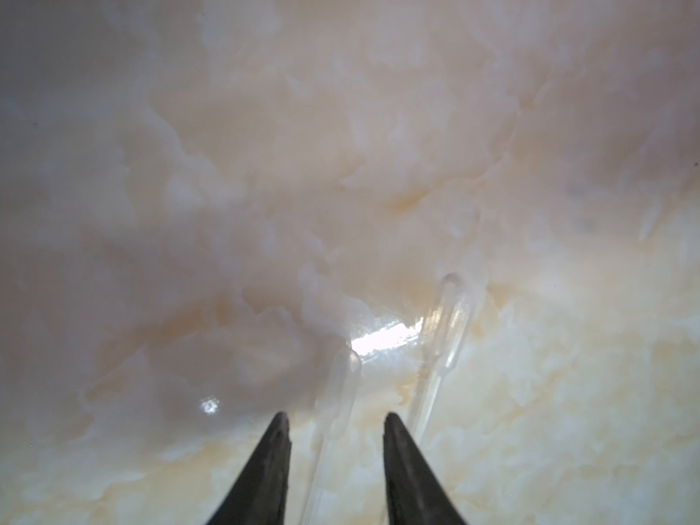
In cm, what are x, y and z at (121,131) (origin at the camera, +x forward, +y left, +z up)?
(9.1, 7.4, 4.0)

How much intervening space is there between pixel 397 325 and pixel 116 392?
107mm

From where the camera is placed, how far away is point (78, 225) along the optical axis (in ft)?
0.30

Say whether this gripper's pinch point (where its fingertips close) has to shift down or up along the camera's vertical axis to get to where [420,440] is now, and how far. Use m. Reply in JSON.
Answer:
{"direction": "down", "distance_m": 0.025}

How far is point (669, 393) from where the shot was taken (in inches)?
6.57

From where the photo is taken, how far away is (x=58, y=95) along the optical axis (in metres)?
0.09

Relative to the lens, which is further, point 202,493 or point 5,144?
point 202,493

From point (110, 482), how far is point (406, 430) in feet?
0.37

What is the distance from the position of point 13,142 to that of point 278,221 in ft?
0.27

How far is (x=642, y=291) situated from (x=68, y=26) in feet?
0.83

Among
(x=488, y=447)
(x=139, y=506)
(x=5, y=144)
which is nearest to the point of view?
(x=5, y=144)

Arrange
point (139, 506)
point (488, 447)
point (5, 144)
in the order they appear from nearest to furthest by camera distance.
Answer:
point (5, 144) → point (139, 506) → point (488, 447)

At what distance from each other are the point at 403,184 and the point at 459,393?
91 mm

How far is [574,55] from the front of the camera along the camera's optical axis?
125mm

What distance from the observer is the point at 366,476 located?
5.14 inches

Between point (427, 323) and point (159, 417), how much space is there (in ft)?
0.36

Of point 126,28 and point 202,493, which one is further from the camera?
point 202,493

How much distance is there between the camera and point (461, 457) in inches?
5.56

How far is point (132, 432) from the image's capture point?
105 millimetres

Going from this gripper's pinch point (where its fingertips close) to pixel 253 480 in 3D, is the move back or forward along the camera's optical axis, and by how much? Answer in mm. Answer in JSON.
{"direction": "back", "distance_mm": 28}

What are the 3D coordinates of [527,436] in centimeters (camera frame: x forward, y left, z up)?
(14.9, -8.7, -8.0)

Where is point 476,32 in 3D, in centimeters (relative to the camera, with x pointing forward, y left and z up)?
(11.4, -4.8, 8.2)

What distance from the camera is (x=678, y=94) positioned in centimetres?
14.0

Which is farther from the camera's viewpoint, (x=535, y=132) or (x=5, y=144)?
(x=535, y=132)

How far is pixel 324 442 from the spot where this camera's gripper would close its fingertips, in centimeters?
3.6

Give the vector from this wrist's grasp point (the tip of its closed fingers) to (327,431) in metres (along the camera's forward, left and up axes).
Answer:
(0.029, 0.004, -0.015)

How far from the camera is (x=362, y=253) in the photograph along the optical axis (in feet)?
0.38
